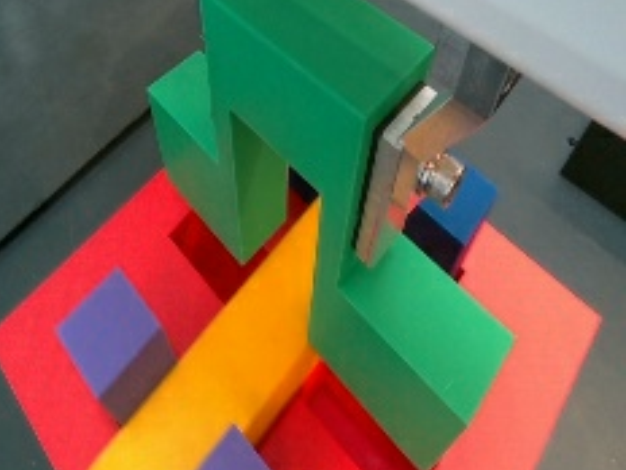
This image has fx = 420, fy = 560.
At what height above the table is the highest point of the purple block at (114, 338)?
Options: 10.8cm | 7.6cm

10.8cm

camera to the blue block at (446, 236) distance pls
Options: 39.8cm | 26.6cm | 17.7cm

17.7cm

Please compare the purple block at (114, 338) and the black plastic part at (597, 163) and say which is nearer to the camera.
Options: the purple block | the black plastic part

the purple block

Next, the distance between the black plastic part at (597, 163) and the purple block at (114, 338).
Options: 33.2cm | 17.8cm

33.2cm

